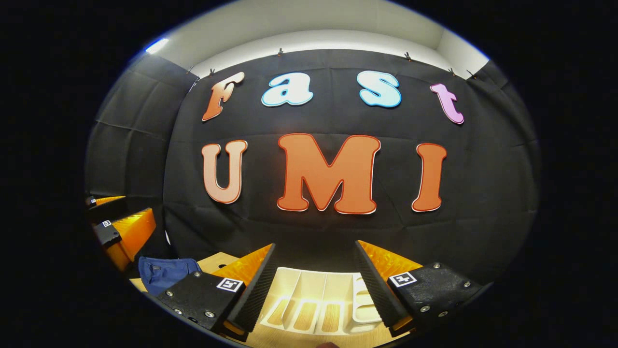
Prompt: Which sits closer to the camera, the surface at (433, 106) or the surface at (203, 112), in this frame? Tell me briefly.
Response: I'd say the surface at (433, 106).

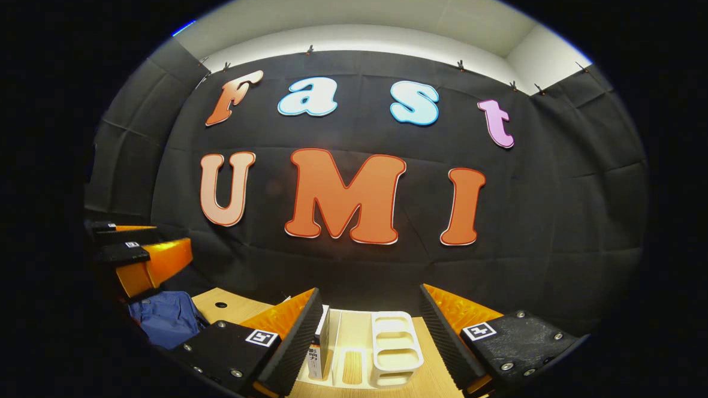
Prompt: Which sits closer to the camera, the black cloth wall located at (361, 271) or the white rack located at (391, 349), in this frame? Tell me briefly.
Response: I'd say the white rack.

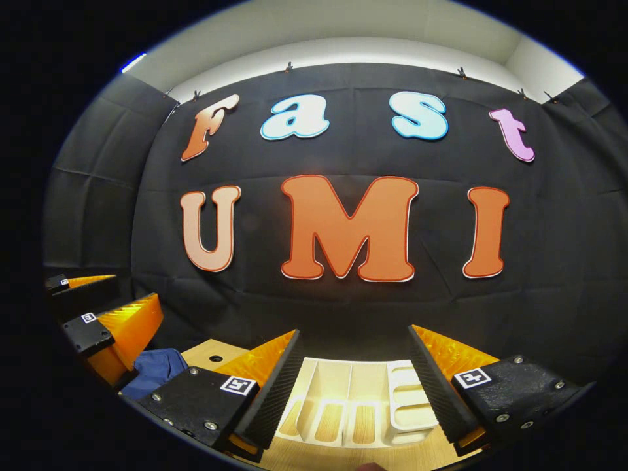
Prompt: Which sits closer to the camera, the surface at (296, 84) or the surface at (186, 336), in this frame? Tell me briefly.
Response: I'd say the surface at (296, 84).

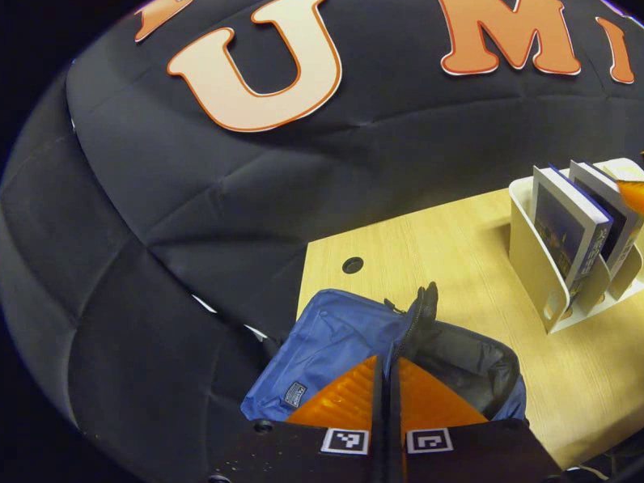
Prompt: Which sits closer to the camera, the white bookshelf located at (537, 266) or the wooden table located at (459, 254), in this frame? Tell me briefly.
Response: I'd say the white bookshelf.

